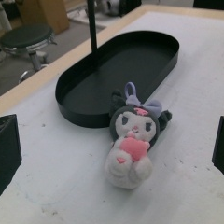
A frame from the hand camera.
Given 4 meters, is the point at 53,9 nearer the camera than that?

Yes

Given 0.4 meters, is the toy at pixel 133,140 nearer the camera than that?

Yes

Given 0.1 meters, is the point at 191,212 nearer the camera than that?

No

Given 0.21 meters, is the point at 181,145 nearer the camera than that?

No

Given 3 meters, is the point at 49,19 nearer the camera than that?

Yes

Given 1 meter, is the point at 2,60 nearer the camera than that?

No

